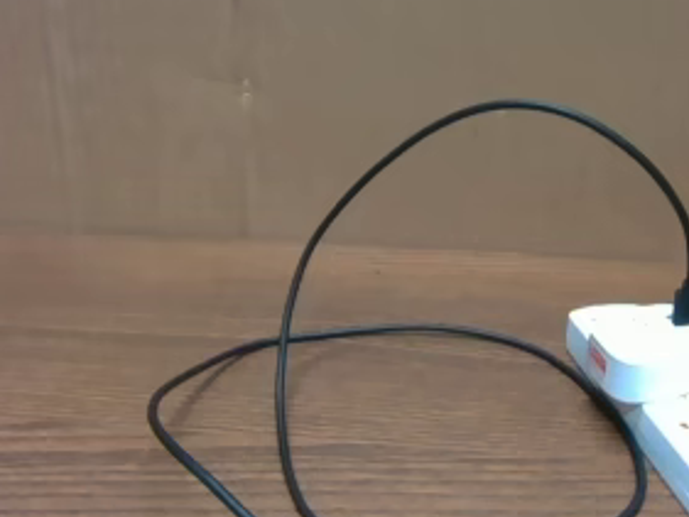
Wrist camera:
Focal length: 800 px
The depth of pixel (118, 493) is 0.379 m.
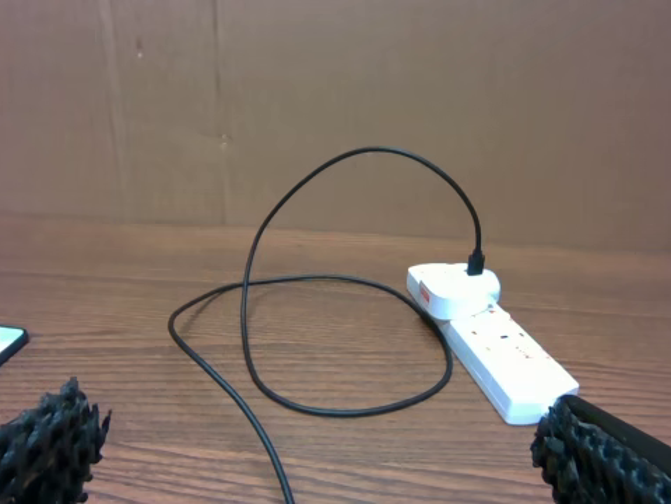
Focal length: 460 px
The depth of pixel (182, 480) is 0.281 m.
